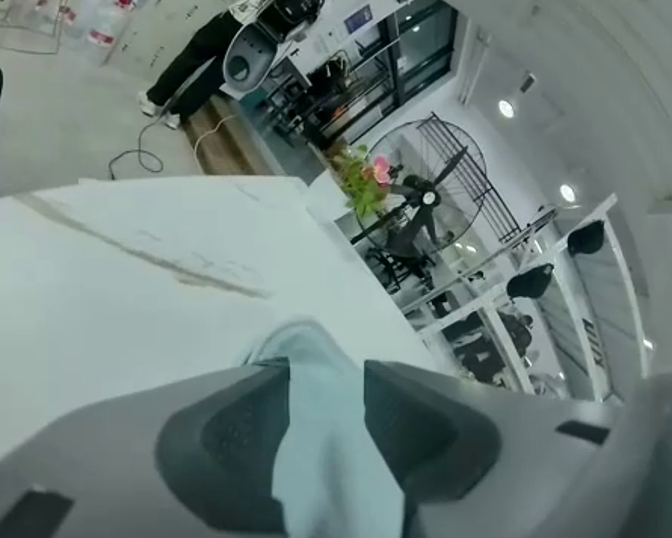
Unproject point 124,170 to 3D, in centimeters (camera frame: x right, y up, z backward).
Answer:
(-108.5, 49.4, -83.8)

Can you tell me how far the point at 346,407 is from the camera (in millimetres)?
186

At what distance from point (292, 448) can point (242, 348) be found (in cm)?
7.0

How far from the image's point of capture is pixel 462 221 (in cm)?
125.1

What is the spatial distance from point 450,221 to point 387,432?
54.55 inches

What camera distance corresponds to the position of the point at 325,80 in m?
2.708

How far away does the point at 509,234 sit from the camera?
5.777 m

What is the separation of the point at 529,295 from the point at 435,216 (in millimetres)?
651

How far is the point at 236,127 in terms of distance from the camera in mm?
1787

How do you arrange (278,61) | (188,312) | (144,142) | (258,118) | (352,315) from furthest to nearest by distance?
(258,118), (278,61), (144,142), (352,315), (188,312)

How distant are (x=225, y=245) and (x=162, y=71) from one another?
8.163 ft

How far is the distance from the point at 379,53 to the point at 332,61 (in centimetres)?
134.8

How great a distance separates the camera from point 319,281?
0.277 meters

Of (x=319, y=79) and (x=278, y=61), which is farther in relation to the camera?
(x=319, y=79)

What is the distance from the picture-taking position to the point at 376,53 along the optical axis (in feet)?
10.335

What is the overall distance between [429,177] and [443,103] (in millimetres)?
7033

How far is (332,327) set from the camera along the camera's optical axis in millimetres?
245

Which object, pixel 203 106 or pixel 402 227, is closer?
pixel 402 227

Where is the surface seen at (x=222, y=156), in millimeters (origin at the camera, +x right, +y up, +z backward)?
(-882, 873, -1533)

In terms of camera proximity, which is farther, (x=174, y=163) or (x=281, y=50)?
(x=281, y=50)

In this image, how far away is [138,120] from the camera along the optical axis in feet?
3.362

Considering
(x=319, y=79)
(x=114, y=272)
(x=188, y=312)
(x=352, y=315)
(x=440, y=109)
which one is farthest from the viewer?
(x=440, y=109)

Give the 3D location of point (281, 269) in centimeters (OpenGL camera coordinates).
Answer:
(-5.3, -0.1, -21.9)
